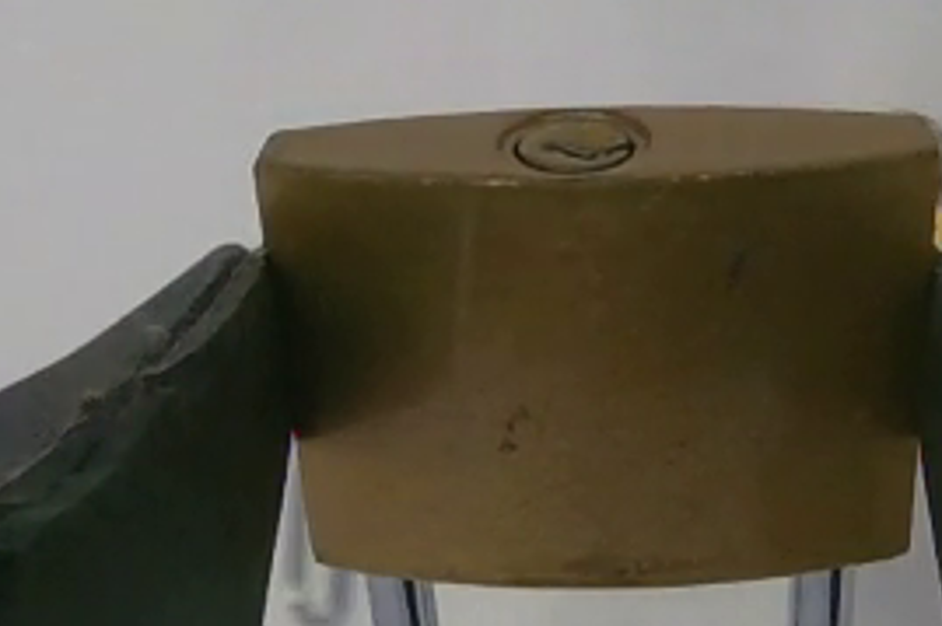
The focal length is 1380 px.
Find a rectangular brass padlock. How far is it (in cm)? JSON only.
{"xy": [604, 354], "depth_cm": 13.4}
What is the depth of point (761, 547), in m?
0.14
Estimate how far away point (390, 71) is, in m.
0.39
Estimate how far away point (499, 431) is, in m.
0.14
